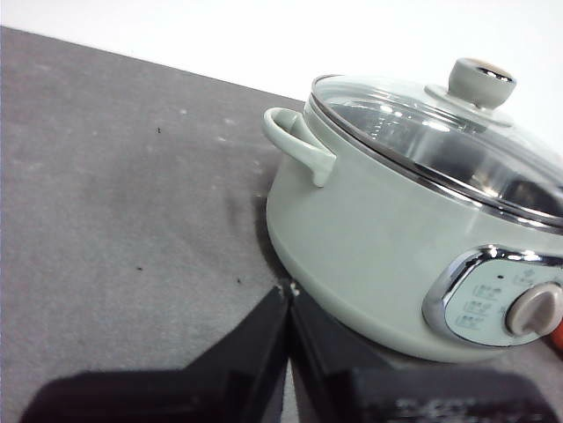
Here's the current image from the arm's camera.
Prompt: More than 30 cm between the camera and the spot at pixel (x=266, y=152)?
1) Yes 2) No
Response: 1

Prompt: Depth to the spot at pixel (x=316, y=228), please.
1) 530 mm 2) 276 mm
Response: 2

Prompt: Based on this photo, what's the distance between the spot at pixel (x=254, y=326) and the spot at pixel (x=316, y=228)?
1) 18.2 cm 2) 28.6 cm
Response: 1

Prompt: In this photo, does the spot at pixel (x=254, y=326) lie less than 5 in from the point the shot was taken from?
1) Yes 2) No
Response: 1

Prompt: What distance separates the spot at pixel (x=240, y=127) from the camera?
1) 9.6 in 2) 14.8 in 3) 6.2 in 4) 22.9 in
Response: 4

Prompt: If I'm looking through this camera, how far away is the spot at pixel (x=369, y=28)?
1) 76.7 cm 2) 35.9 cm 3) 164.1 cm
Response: 1

